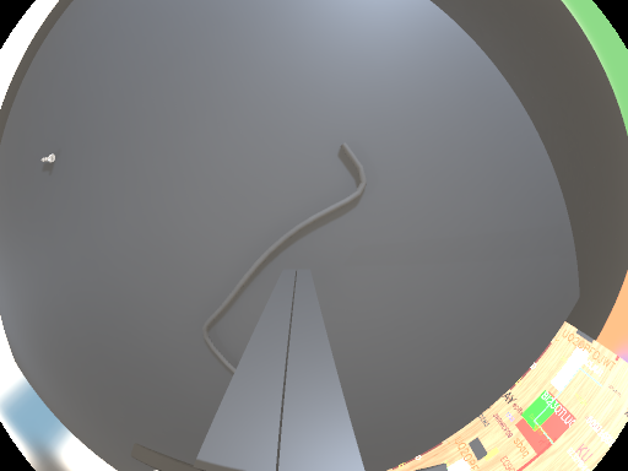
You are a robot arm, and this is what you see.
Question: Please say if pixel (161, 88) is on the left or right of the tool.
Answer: left

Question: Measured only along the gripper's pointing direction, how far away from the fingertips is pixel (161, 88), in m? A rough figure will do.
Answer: about 0.06 m

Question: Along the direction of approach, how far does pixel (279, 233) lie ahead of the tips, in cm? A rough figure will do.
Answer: about 2 cm

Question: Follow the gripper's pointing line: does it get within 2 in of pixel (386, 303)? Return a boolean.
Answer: false

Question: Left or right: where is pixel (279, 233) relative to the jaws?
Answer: left

